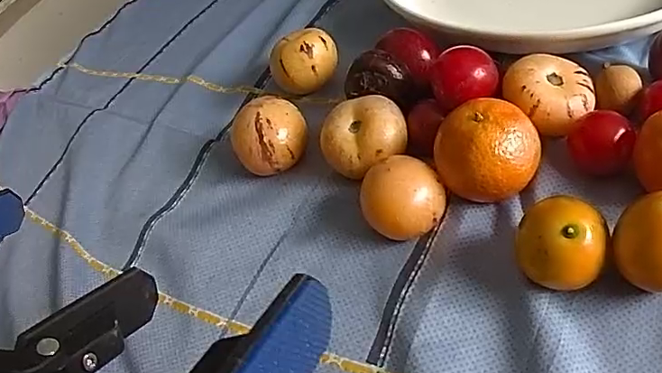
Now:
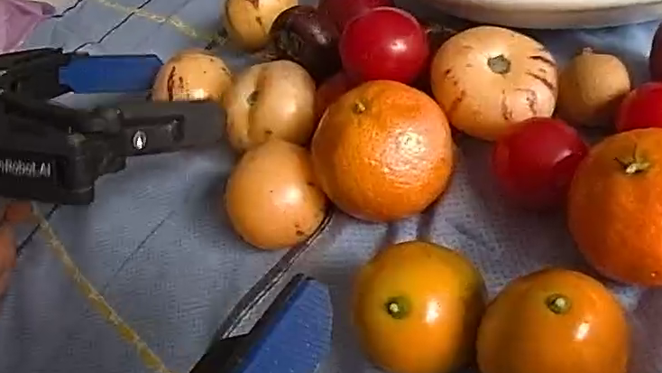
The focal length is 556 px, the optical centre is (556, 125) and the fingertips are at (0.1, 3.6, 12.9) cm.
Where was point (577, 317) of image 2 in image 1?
out of view
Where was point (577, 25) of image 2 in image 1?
[584, 48]
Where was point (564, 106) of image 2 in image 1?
[601, 104]
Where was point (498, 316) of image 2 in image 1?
[629, 227]
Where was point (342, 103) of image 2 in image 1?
[456, 117]
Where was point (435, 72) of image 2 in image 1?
[508, 90]
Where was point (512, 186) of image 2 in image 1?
[589, 161]
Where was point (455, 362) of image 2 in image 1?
[600, 268]
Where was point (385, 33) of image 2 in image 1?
[468, 65]
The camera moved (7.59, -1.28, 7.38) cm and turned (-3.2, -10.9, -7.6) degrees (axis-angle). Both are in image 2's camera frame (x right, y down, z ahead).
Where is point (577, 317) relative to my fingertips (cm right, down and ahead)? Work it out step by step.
Match in image 1: out of view, so can't triangulate
Depth ≈ 11.6 cm
Right of the camera ≈ 0.5 cm
Down from the camera ≈ 4.2 cm
Offset = (right, down, depth) - fingertips = (0.5, 4.2, 11.6) - (0.1, 3.6, 12.9) = (0.4, 0.6, -1.3) cm
If I closed now, would that point be between the fingertips? yes
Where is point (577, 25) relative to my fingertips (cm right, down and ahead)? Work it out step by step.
Match in image 1: (584, 48)
Lens distortion: small
With the camera's turn undone = (584, 48) rotated by (3.2, 10.9, 7.6) degrees = (706, 25)
Parallax in x = 706 - 577 = 129 px
Pixels from centre = 706 - 556 = 150 px
Depth = (focal length · move right - pixels from centre · move ahead) / parallax = (556 · 7.59 - 150 · 7.38) / 129 = (4220.04 - 1107) / 129 = 3113.04 / 129 = 24.1 cm
Right of the camera = (x - centre x) · depth / focal length = (577 - 556) · 24.1 / 556 = 0.9 cm
Down from the camera = (y - centre y) · depth / focal length = (25 - 125) · 24.1 / 556 = -4.3 cm
Offset = (right, down, depth) - fingertips = (0.9, -4.3, 24.1) - (0.1, 3.6, 12.9) = (0.8, -7.9, 11.2) cm
If I closed now, would that point be between the fingertips? no
